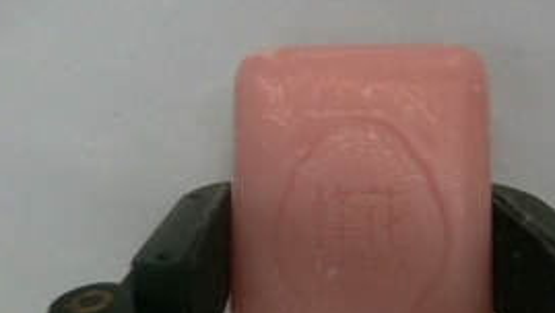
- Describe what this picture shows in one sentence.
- A pink bar of soap stamped with an oval emblem and Chinese characters sits between two dark gripper fingers against a plain pale grey background.
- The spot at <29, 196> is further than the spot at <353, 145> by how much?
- Around 4.8 cm
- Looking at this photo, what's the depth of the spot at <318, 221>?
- Around 7.6 cm
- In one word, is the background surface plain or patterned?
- Plain
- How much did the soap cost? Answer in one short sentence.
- I can't tell its price from the photo.
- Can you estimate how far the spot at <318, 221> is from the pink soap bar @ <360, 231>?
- Around 0.7 cm
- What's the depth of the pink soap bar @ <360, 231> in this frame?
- Around 7.5 cm
